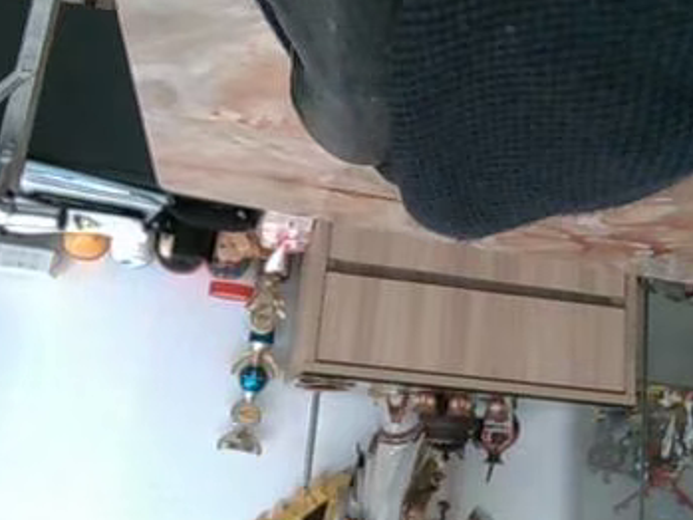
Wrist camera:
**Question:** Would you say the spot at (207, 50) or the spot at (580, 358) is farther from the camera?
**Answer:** Farther: the spot at (580, 358)

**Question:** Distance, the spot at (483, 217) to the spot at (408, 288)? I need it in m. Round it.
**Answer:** About 1.2 metres, straight-line.

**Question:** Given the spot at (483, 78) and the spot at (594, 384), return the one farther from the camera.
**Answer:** The spot at (594, 384) is further away.

